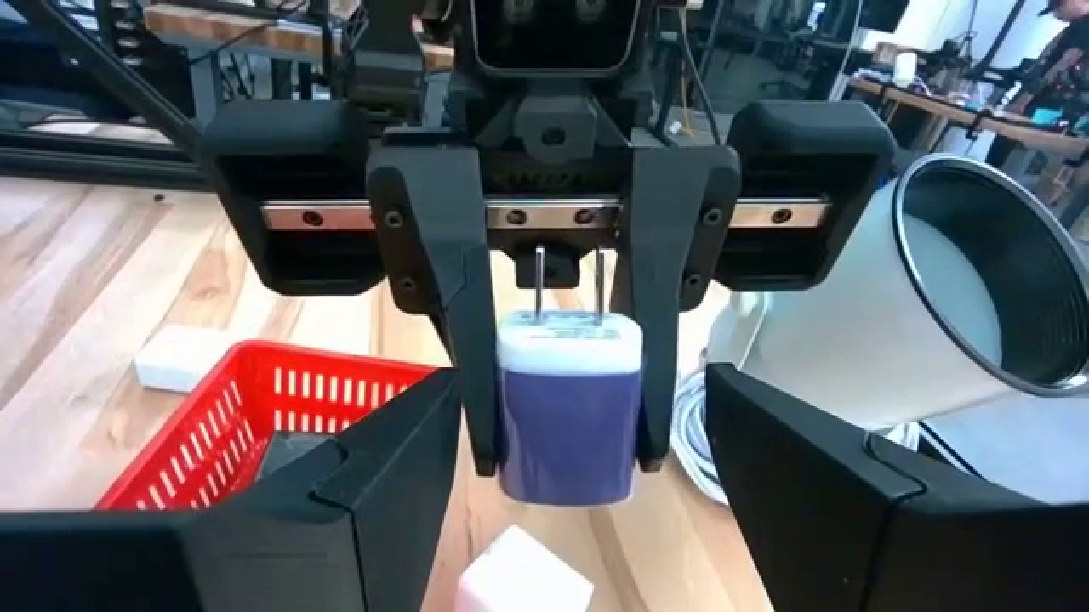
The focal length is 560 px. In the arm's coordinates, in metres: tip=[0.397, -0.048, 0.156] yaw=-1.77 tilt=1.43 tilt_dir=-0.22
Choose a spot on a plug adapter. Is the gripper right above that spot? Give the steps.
Plug adapter: at (570, 408)
Where the gripper would land: (596, 395)
Error right in the picture ≈ -0.006 m
Error up in the picture ≈ -0.005 m
Picture right, in the arm's axes = (cos(yaw), sin(yaw)) = (cos(-1.77), sin(-1.77)) = (-0.198, -0.980)
Picture up, in the arm's axes = (-sin(yaw), cos(yaw)) = (0.980, -0.198)
Move = error right * picture right + error up * picture up = -0.006 * (-0.198, -0.980) + (-0.005) * (0.980, -0.198) = (-0.004, 0.007) m
New position = tip + move = (0.397, -0.048) + (-0.004, 0.007) = (0.393, -0.041) m
Length of the move = sqrt((-0.004)^2 + 0.007^2) = 0.008 m
Lined up (within 0.02 m)? 0.008 < 0.02, so yes
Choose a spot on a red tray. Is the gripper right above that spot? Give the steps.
Red tray: at (206, 441)
Where the gripper would land: (596, 395)
Error right in the picture ≈ -0.145 m
Error up in the picture ≈ 0.097 m (measured parallel to the ground, though from here the point appears below the landing spot)
Picture right, in the arm's axes = (cos(yaw), sin(yaw)) = (cos(-1.77), sin(-1.77)) = (-0.198, -0.980)
Picture up, in the arm's axes = (-sin(yaw), cos(yaw)) = (0.980, -0.198)
Move = error right * picture right + error up * picture up = -0.145 * (-0.198, -0.980) + 0.097 * (0.980, -0.198) = (0.124, 0.123) m
New position = tip + move = (0.397, -0.048) + (0.124, 0.123) = (0.521, 0.075) m
Length of the move = sqrt(0.124^2 + 0.123^2) = 0.175 m
Lined up (within 0.02 m)? 0.175 >= 0.02, so no
